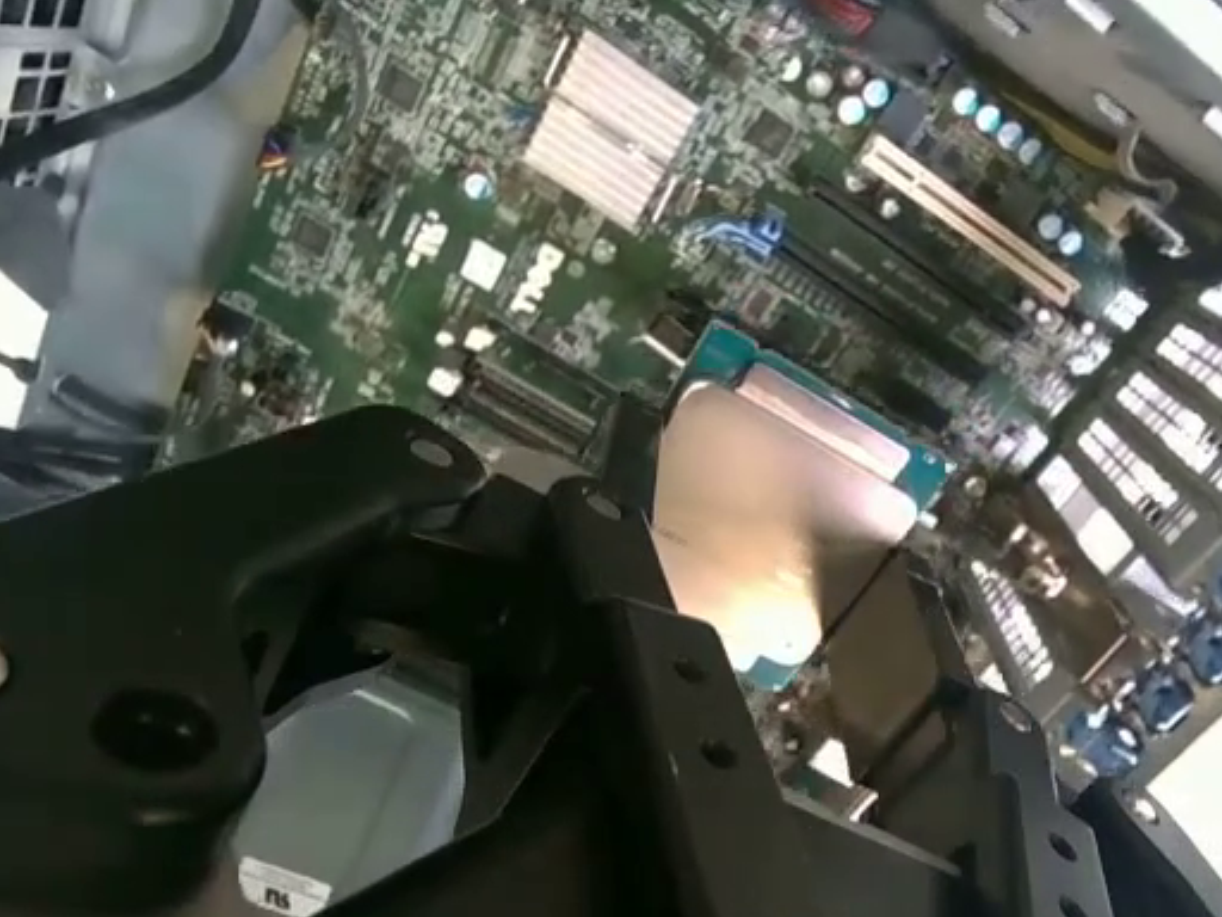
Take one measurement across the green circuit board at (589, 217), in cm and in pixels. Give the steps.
True size: about 28.4 cm
Edge pixels: (249, 217), (1082, 217)
Size in the image = 1082 - 249 = 833 px
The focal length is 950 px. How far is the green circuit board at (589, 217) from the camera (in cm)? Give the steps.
Distance = focal length * true size / size in the image = 950 * 28.4 / 833 = 32.4 cm
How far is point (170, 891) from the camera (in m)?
0.06
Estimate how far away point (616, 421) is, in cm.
13.7
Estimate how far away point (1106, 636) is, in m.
0.28
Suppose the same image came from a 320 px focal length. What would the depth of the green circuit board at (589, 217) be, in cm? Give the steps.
Distance = focal length * true size / size in the image = 320 * 28.4 / 833 = 10.9 cm
